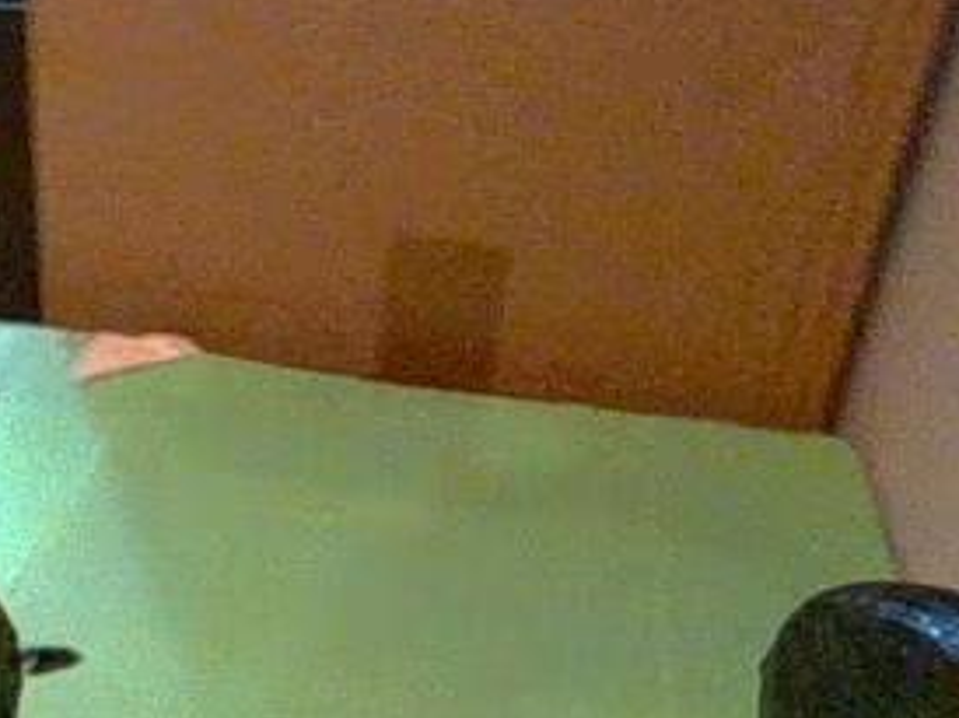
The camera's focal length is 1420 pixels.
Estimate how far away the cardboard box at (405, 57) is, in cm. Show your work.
Physical size ≈ 32.6 cm
Edge pixels: (36, 57), (932, 57)
Size in pixels = 932 − 36 = 896 px
Depth = focal length × physical size / size in pixels = 1420 × 32.6 / 896 = 51.7 cm
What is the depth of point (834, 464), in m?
0.53
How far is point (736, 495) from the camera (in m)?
0.50
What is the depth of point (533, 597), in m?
0.44
